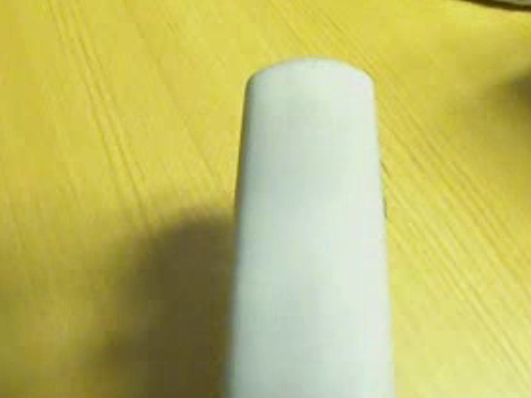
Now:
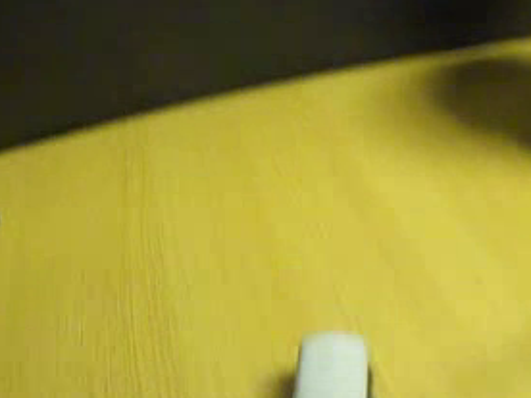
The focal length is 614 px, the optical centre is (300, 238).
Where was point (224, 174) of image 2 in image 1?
out of view
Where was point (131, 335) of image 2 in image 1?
out of view
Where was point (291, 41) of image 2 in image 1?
out of view
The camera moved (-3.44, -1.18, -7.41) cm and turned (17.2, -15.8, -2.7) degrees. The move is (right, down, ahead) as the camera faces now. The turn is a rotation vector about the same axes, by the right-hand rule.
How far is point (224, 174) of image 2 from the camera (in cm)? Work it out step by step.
Match in image 1: out of view, so can't triangulate
Depth: about 49.8 cm
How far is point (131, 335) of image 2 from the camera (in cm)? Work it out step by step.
Match in image 1: out of view, so can't triangulate
Depth: about 37.7 cm
